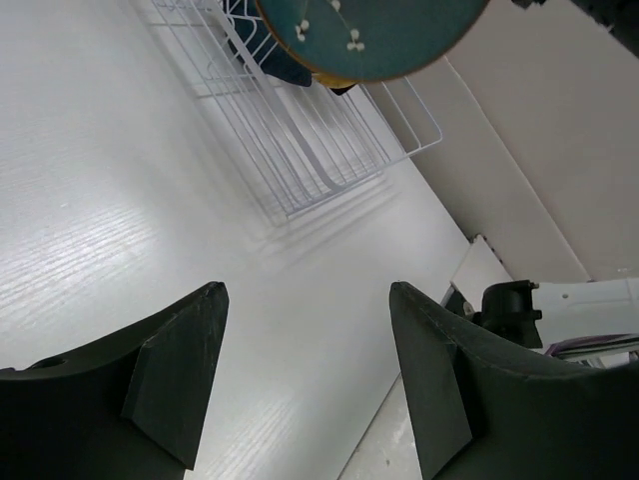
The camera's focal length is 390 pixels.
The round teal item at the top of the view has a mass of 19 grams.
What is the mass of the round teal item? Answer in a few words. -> 19 grams
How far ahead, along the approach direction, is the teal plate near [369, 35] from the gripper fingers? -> Roughly 26.4 cm
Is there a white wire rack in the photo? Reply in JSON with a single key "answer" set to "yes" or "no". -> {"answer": "yes"}
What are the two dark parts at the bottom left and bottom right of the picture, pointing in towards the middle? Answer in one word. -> Gripper
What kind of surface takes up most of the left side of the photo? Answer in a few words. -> A smooth, pale tabletop
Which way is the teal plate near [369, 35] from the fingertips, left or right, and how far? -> Right by 4.7 cm
